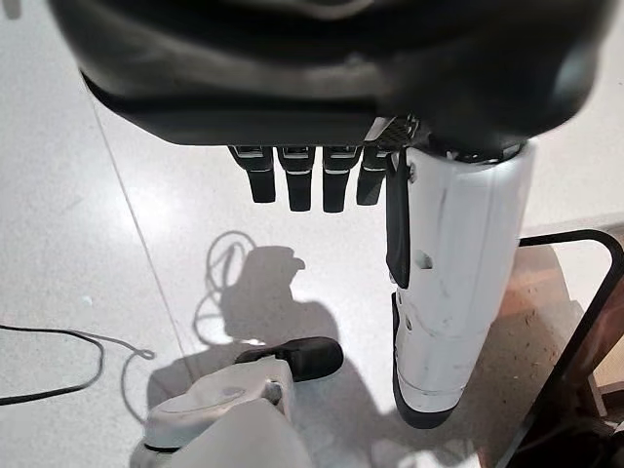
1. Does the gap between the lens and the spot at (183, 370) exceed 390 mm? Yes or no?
Yes
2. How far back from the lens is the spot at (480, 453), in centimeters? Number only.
52.8
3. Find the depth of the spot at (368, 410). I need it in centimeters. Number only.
52.9
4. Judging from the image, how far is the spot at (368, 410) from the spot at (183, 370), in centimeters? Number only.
31.3
